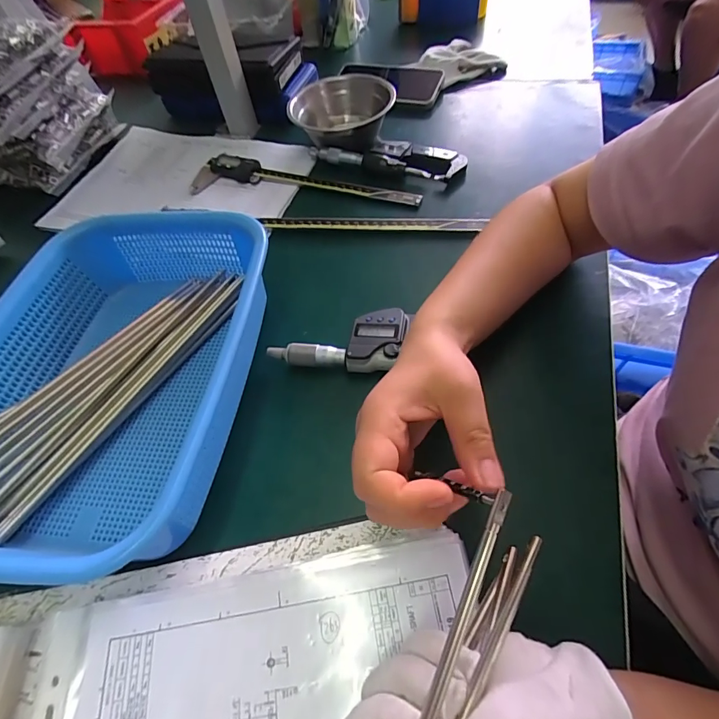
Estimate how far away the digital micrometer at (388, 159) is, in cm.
50.1
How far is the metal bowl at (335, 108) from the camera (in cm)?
53.3
